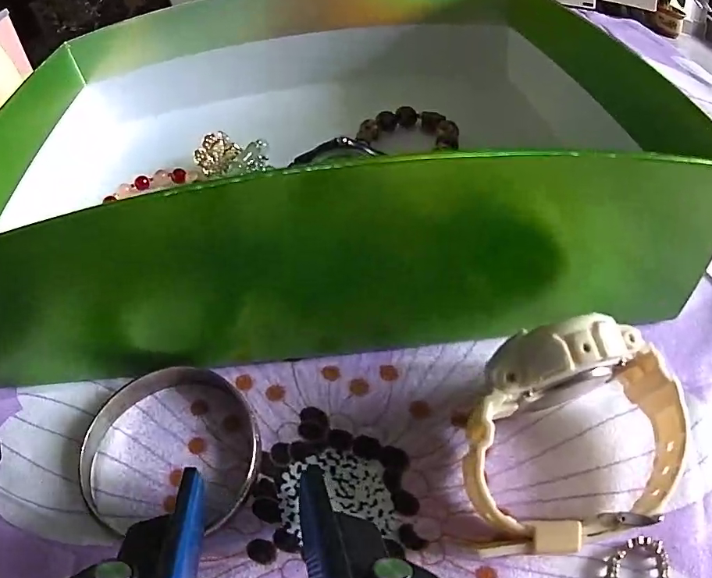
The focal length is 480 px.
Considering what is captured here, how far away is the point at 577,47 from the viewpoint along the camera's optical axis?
0.640 ft

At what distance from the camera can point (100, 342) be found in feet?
0.45

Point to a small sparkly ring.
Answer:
(636, 572)

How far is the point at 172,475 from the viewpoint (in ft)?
0.42

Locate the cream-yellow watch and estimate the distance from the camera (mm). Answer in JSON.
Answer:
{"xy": [574, 437], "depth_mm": 134}

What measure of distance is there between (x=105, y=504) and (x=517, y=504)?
0.12m

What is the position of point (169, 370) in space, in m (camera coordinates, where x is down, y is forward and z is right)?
(0.026, 0.147, -0.061)

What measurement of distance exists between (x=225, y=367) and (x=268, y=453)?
0.04 metres

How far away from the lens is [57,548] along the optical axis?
0.364 feet

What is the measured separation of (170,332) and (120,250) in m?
0.04

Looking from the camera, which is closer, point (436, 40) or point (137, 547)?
point (137, 547)

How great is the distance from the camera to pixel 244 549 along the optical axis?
115mm

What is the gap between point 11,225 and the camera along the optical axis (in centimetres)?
17.4

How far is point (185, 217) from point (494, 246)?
77 mm

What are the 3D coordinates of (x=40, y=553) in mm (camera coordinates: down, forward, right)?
(82, 109, -96)

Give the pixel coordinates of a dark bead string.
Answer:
(332, 434)

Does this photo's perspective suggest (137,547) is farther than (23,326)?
No

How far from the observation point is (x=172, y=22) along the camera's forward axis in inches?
9.34

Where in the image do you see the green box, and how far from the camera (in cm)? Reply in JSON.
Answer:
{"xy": [308, 273], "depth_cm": 12.4}

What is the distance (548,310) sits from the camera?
0.15 metres

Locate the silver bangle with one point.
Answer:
[169, 452]
